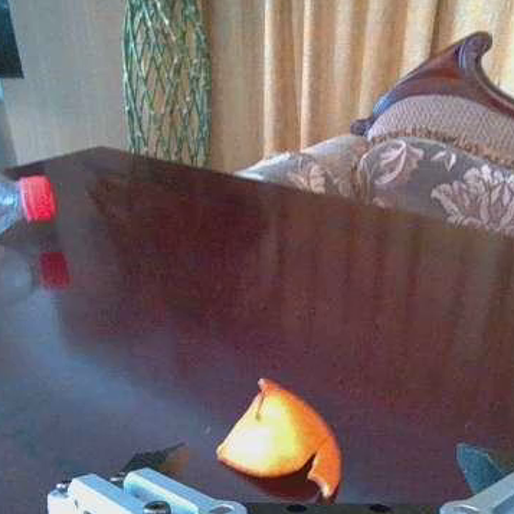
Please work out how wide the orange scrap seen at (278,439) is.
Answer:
I'd say 5.0 cm.
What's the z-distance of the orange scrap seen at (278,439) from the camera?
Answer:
About 23.4 cm from the camera.
